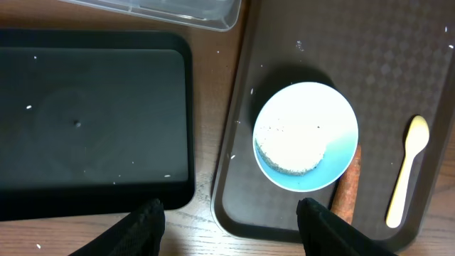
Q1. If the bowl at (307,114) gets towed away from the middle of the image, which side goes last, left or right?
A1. Left

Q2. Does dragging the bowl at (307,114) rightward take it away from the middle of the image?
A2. Yes

